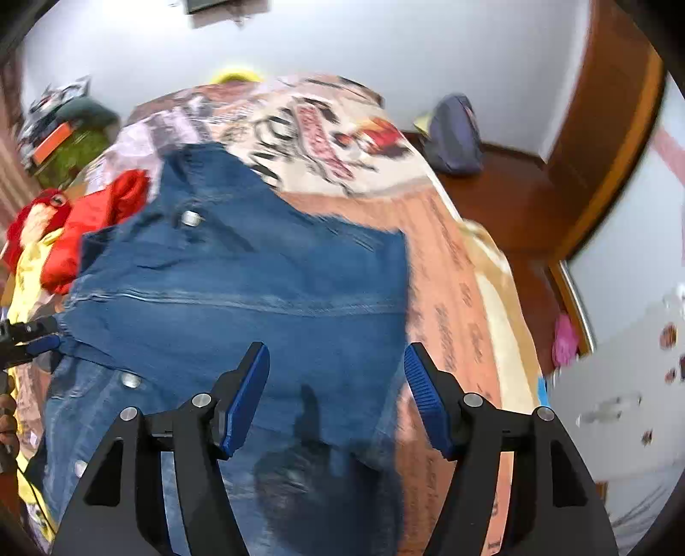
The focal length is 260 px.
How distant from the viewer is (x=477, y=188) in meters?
1.19

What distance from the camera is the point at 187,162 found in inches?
9.93

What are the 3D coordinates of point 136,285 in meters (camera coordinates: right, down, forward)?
(-0.224, 0.001, 0.237)

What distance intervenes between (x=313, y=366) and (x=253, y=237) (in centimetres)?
14.6

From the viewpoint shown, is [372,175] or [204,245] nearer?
[204,245]

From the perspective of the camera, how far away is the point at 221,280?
9.55 inches

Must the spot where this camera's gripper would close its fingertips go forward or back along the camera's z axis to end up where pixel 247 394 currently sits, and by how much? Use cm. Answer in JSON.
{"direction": "back", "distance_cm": 4.7}

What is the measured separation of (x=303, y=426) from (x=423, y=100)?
1622 millimetres

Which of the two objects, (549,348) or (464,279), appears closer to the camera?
(464,279)

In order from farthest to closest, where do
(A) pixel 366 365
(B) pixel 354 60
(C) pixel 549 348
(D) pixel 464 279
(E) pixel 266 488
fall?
(B) pixel 354 60
(C) pixel 549 348
(D) pixel 464 279
(A) pixel 366 365
(E) pixel 266 488

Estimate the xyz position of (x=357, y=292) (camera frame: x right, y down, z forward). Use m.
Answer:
(0.021, 0.008, 0.240)

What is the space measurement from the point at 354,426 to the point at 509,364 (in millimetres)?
160

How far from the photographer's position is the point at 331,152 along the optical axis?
0.45 m

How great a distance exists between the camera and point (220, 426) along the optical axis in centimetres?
6.4

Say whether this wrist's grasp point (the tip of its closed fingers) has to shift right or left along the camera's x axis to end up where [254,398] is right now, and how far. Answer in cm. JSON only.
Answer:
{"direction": "left", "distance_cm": 3.1}

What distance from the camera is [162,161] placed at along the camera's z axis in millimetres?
473

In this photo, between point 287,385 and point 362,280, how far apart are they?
0.12 meters

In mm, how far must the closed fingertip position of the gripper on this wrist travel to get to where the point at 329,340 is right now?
81

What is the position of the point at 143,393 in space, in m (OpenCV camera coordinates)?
(-0.160, 0.092, 0.164)

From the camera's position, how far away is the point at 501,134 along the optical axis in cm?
130.2

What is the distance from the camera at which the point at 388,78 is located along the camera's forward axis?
1080 mm

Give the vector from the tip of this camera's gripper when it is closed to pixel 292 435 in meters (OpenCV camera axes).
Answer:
(-0.029, 0.066, 0.026)

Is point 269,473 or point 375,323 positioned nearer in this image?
point 269,473

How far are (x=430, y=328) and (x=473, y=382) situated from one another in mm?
65

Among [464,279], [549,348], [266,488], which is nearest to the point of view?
[266,488]

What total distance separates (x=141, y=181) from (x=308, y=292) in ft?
1.38

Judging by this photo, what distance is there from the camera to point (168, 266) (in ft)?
0.83
